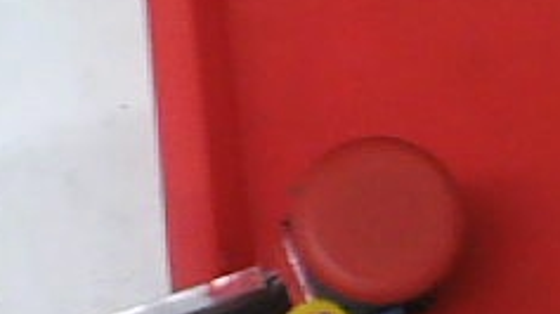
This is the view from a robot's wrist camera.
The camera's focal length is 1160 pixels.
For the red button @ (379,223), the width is four centimetres.
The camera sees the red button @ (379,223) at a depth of twenty-six centimetres.
